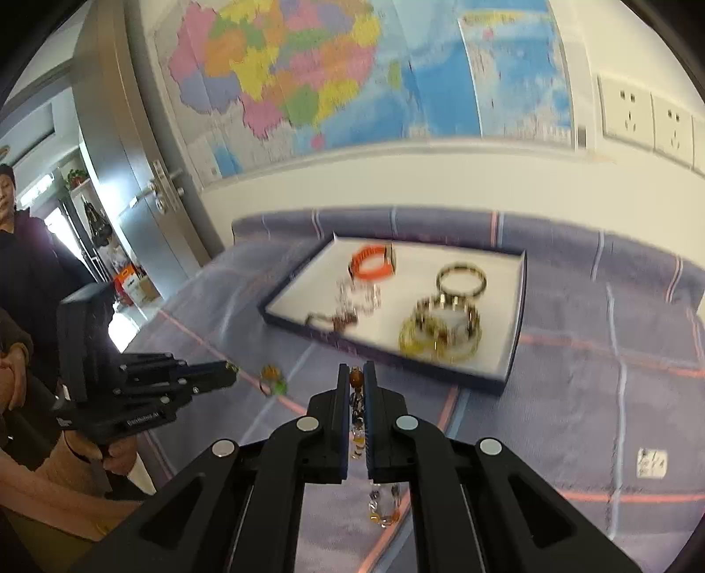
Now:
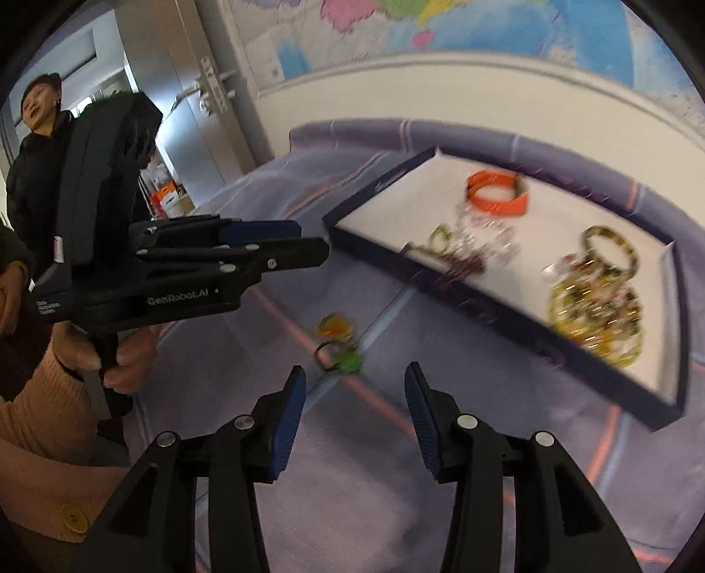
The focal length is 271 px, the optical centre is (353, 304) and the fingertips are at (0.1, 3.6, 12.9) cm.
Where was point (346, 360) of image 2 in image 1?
[278, 389]
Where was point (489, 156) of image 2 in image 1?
[373, 231]
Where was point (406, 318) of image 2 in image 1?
[310, 360]
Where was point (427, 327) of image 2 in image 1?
[322, 363]
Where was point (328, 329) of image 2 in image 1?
[266, 373]
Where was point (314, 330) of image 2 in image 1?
[259, 374]
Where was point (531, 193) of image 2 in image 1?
[397, 256]
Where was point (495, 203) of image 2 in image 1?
[369, 271]
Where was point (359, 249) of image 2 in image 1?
[280, 323]
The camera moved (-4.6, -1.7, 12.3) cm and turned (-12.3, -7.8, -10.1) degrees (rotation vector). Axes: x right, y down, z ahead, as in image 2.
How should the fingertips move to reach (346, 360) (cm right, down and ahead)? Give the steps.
Same point in image 1: (278, 389)
Lens distortion: too large to triangulate
Estimated depth ≈ 15.4 cm
Right of the camera = (x − centre x) × depth / focal length = (346 − 353) × 15.4 / 271 = -0.4 cm
Down from the camera = (y − centre y) × depth / focal length = (360 − 304) × 15.4 / 271 = 3.2 cm
From the fingertips = (right, down, depth) − fingertips = (-0.4, 3.2, 15.4) − (0.1, 3.6, 12.9) = (-0.5, -0.4, 2.5) cm
Would the fingertips close on that exact spot? no
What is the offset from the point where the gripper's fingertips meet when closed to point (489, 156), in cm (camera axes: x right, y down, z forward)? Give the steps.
Same point in image 1: (373, 231)
Lens distortion: too large to triangulate
Estimated depth ≈ 23.4 cm
Right of the camera ≈ 14.6 cm
Down from the camera ≈ -16.0 cm
From the fingertips = (right, down, depth) − fingertips = (14.6, -16.0, 23.4) − (0.1, 3.6, 12.9) = (14.5, -19.6, 10.5) cm
Would the fingertips close on that exact spot? no
